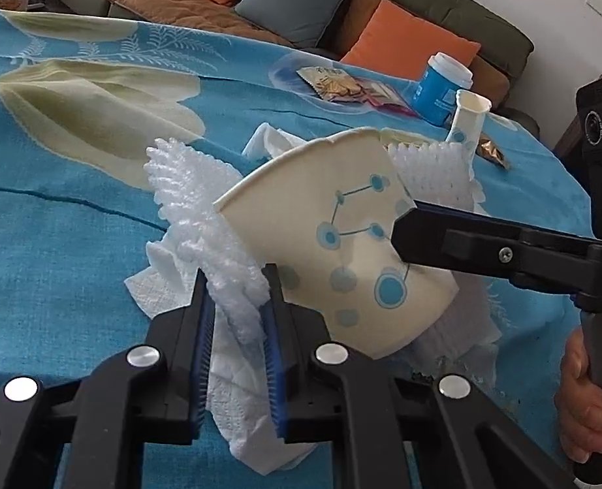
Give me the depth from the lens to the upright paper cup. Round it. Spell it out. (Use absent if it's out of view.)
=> thirty-one centimetres
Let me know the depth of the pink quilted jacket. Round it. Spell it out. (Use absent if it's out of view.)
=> absent
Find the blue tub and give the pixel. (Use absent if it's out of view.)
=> 441,88
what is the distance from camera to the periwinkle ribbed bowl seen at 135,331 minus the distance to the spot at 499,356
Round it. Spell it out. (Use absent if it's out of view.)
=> absent
